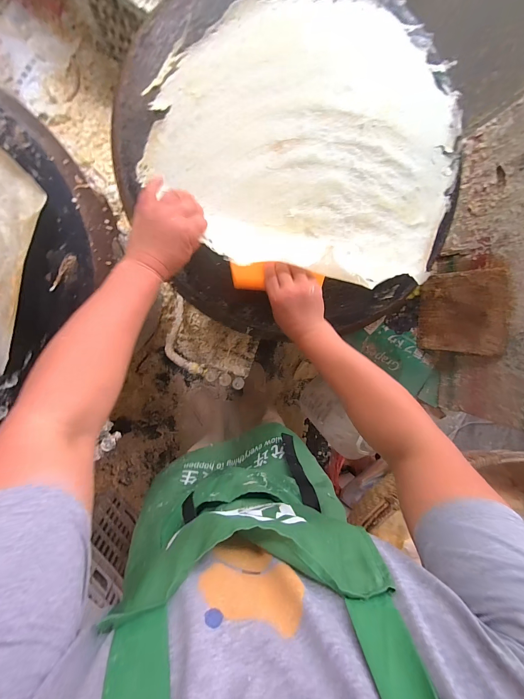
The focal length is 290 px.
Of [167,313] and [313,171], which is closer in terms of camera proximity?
[313,171]

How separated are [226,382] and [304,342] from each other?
9.38 inches

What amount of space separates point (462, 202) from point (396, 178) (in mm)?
335

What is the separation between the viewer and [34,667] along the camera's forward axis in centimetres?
15.1

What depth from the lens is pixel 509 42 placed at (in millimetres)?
678

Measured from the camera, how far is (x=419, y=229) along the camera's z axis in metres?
0.561

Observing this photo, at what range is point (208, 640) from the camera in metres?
0.173

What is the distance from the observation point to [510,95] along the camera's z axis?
0.721 m

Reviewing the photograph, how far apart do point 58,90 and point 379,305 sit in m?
1.428

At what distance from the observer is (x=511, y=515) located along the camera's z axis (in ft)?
0.780

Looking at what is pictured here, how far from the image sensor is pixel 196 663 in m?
0.161

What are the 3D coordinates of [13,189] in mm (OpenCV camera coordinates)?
(-397, -256, 485)

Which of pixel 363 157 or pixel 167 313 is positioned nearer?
pixel 363 157

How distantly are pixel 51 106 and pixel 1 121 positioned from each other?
3.022ft

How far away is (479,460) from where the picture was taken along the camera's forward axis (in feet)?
2.165

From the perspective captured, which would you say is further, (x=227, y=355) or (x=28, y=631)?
(x=227, y=355)

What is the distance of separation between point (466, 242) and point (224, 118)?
652mm

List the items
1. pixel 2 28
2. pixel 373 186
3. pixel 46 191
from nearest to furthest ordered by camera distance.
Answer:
pixel 46 191 < pixel 373 186 < pixel 2 28

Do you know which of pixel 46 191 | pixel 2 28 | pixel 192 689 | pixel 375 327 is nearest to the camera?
pixel 192 689

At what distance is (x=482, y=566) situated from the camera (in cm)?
20.7

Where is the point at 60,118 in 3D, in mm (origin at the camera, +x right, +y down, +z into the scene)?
(-757, -870, 1142)

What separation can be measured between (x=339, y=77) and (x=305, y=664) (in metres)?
0.763

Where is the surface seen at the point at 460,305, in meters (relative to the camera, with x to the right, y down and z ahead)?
(0.523, -0.115, 0.756)
